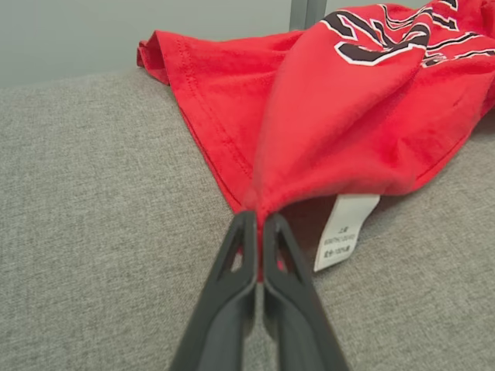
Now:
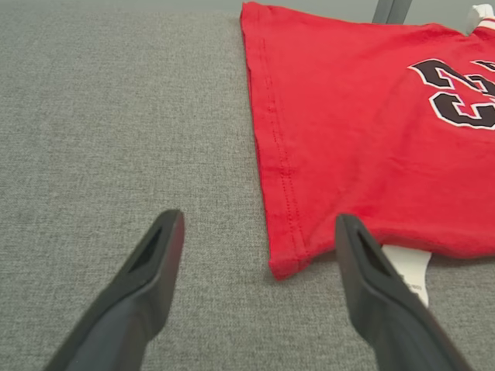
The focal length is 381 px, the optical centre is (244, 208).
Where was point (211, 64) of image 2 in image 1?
[86, 240]
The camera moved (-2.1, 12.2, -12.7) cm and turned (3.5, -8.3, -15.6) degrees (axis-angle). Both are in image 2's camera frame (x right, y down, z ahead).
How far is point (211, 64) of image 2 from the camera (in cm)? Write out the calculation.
Same point in image 1: (86, 240)
Lens distortion: small
Without the rotation = (86, 240) rotated by (-3.5, 8.3, 15.6) degrees = (141, 227)
Shift in y = 227 - 64 = 163 px
Pixels from centre = 227 - 208 = 19 px
Depth = (focal length × move down - pixels from centre × move ahead) / shift = (381 × 12.2 - 19 × (-12.7)) / 163 = (4648.2 - (-241.3)) / 163 = 4889.5 / 163 = 30.0 cm
